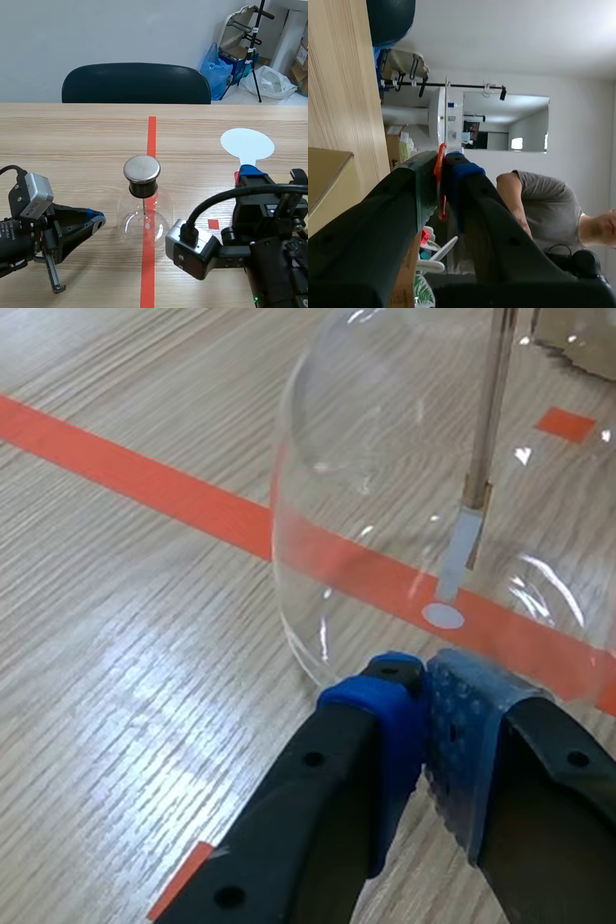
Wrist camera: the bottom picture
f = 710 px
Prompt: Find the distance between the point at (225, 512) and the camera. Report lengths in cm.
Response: 23.6 centimetres

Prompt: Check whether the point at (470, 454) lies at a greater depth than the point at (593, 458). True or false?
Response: false

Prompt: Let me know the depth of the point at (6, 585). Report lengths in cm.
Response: 21.6 centimetres

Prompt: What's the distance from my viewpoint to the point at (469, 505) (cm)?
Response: 16.7 centimetres

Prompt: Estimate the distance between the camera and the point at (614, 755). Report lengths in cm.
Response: 17.0 centimetres

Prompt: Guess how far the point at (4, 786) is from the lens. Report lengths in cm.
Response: 17.2 centimetres

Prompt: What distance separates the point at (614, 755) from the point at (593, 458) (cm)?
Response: 12.6 centimetres

